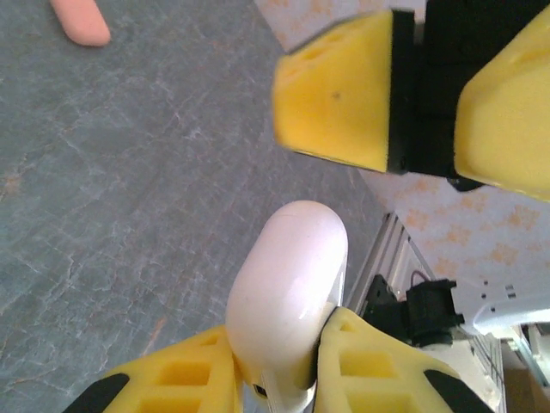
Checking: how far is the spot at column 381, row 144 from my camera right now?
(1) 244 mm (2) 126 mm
2

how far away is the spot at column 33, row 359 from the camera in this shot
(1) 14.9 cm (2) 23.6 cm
2

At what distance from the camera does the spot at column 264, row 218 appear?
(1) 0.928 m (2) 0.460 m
2

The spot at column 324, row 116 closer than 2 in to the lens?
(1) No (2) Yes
1

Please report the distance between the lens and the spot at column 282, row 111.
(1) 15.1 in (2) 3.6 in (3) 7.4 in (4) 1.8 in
2

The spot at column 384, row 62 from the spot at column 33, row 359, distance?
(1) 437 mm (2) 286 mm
2

